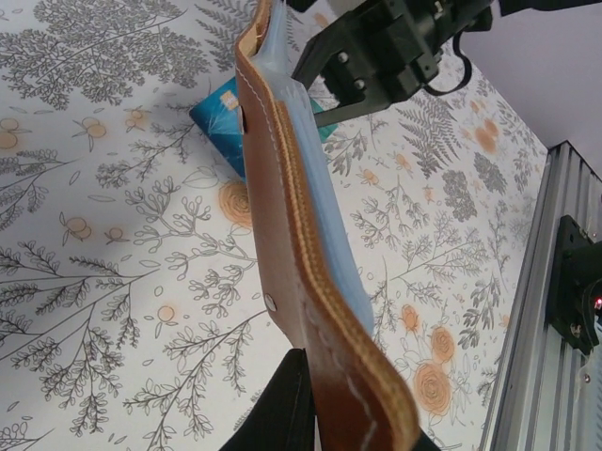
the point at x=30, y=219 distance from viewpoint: 22.2 centimeters.
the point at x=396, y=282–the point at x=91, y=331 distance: 22.6 centimeters.
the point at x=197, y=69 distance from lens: 32.6 centimeters.
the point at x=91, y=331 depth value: 21.5 centimeters.
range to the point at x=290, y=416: 6.4 centimeters.
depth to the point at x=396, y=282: 34.0 centimeters.
